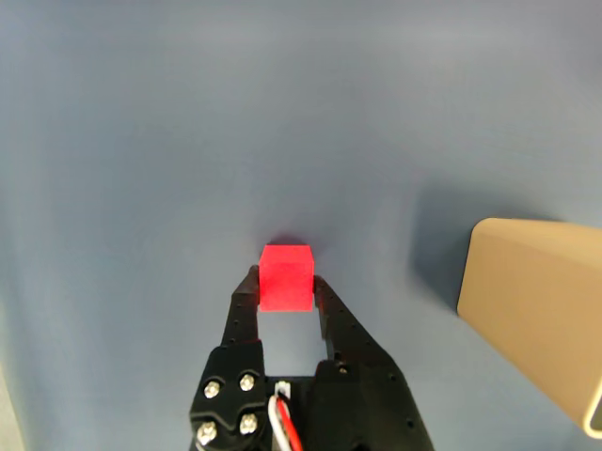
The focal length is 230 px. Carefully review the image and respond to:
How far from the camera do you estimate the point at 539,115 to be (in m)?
0.124

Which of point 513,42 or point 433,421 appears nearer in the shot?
point 513,42

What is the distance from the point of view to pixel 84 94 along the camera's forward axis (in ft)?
0.444

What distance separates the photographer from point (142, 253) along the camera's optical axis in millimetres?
152

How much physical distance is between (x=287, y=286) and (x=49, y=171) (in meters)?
0.167

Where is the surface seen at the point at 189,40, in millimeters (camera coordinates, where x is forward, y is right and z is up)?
(126, -58, 102)

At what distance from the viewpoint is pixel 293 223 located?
0.144m

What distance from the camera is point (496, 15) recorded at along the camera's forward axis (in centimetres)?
11.6

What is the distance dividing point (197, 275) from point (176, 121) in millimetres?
96

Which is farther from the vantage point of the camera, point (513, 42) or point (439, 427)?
point (439, 427)

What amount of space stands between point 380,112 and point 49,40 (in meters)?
0.198

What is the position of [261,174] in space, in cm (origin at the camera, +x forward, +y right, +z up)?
(13.9, -2.0, 3.1)

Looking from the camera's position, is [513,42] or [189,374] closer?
[513,42]

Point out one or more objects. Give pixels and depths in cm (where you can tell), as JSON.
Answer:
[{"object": "container", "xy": [536, 305]}, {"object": "red cube", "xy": [285, 275], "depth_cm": 12.7}]

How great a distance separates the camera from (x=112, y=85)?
0.134 m

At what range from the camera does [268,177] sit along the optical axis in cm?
13.9

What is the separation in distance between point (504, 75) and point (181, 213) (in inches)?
7.86

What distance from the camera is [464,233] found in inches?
5.51
